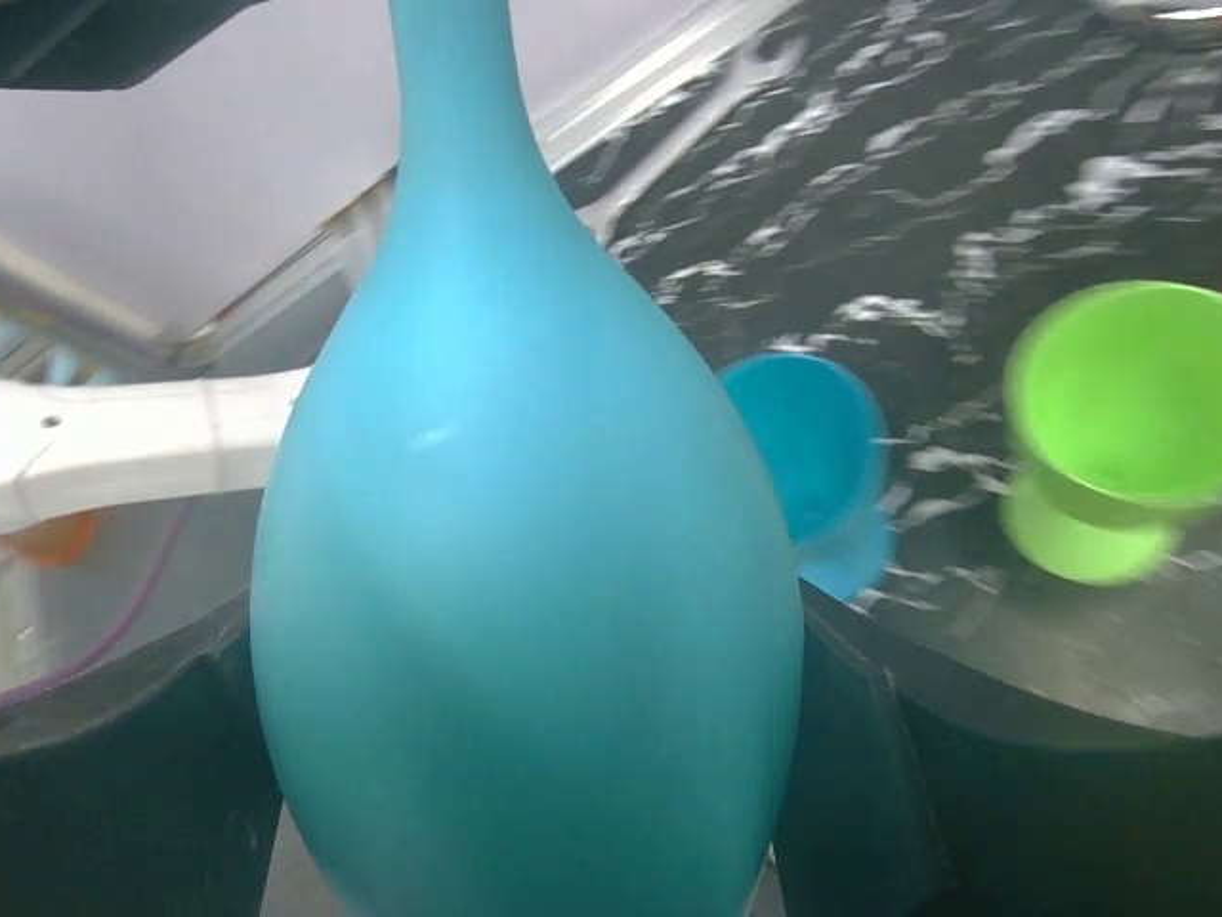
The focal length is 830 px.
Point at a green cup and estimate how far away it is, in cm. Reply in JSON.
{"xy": [1159, 381], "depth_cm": 32.7}
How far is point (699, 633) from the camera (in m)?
0.078
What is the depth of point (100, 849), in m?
0.068
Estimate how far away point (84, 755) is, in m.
0.065
